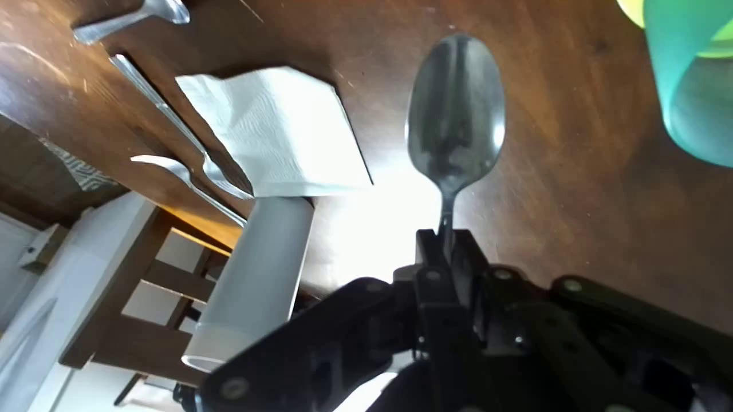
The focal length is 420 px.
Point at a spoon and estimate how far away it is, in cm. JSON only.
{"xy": [87, 36], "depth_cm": 34.7}
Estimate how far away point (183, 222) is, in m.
0.715
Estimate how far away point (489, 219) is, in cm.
47.8
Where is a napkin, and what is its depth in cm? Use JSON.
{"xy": [271, 110], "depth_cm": 38.5}
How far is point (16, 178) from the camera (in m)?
2.310
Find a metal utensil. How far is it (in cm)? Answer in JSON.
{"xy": [454, 127], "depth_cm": 15.8}
